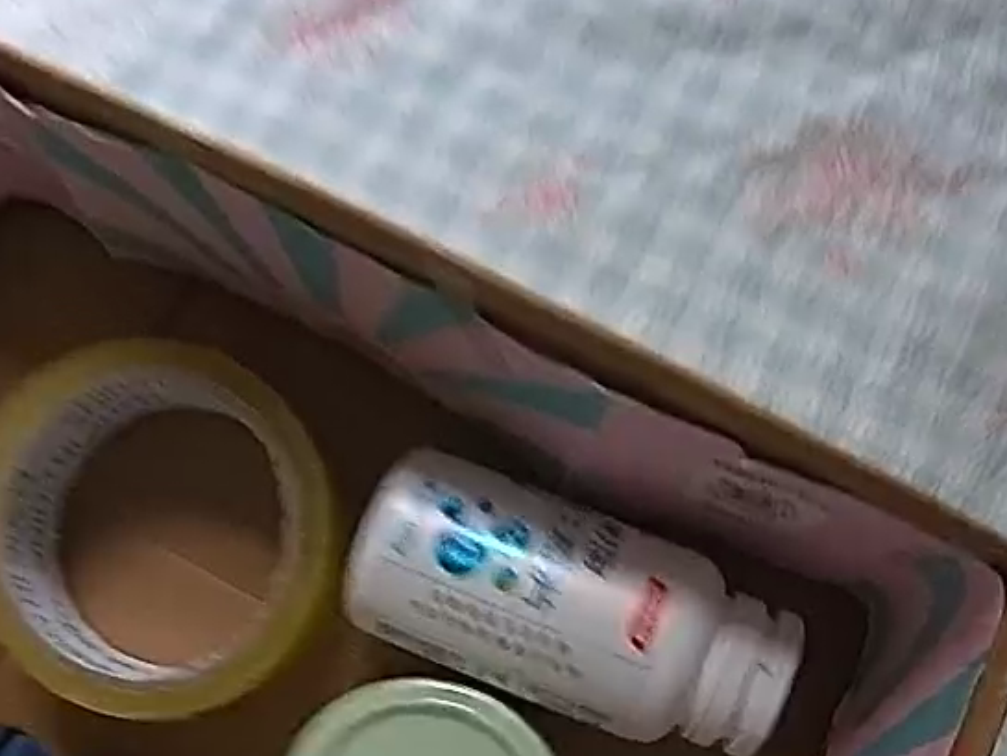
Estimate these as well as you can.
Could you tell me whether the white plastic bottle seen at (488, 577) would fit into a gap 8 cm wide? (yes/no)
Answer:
Yes
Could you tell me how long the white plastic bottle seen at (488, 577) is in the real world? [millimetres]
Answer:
Maybe 107 mm.
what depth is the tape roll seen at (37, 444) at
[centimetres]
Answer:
Around 27 cm.
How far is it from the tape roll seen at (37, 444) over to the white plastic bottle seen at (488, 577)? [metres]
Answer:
About 0.12 m apart.
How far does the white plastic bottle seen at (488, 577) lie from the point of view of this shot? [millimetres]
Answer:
Roughly 258 mm.
